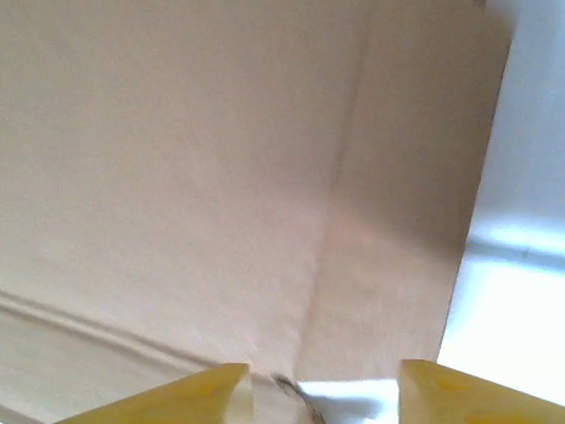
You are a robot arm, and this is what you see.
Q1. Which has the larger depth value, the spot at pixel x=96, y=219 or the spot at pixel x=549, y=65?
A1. the spot at pixel x=96, y=219

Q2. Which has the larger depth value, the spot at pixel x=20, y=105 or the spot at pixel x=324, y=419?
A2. the spot at pixel x=20, y=105

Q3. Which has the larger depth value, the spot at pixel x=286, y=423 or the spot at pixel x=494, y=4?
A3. the spot at pixel x=286, y=423

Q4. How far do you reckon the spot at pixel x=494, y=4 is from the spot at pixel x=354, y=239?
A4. 8.9 centimeters

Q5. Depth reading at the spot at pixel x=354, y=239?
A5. 16.6 centimeters

